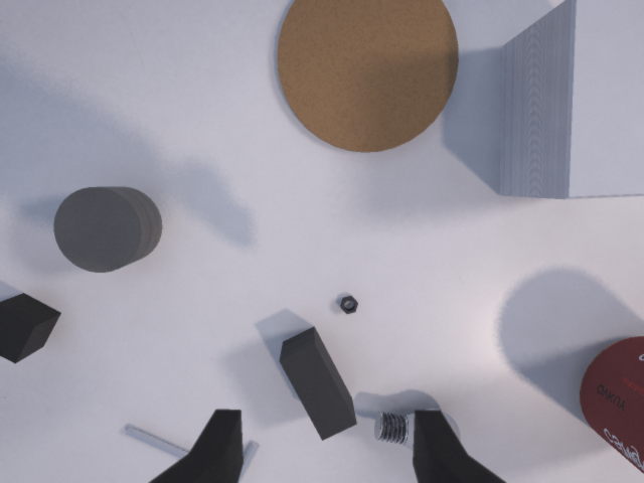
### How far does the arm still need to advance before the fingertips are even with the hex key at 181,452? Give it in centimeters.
11.6 cm

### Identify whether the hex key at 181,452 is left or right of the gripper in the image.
left

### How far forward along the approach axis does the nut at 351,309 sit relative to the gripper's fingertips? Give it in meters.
0.125 m

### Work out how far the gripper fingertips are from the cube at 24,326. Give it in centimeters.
19.5 cm

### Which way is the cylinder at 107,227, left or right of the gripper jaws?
left

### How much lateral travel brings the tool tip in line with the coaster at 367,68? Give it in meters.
0.023 m right

